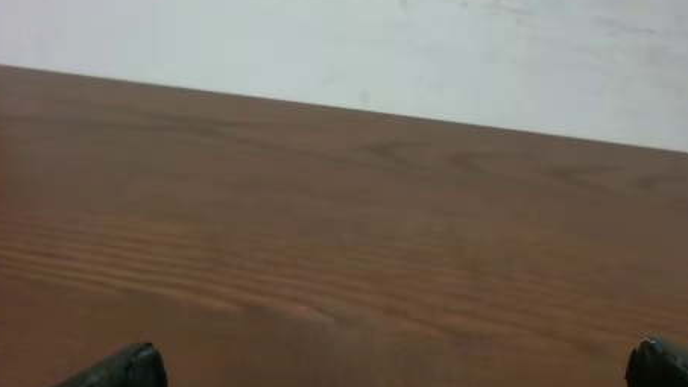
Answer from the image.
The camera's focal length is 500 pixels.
| depth of the spot at pixel (682, 97) (cm) | 54 |
| depth of the spot at pixel (277, 351) (cm) | 30 |
| depth of the spot at pixel (78, 120) (cm) | 54 |
| depth of the spot at pixel (193, 152) (cm) | 50 |
| depth of the spot at pixel (321, 201) (cm) | 44 |
| depth of the spot at pixel (157, 383) (cm) | 10 |
| the spot at pixel (353, 243) depth (cm) | 39 |
| the spot at pixel (78, 120)–the spot at pixel (353, 243) distance (cm) | 34 |
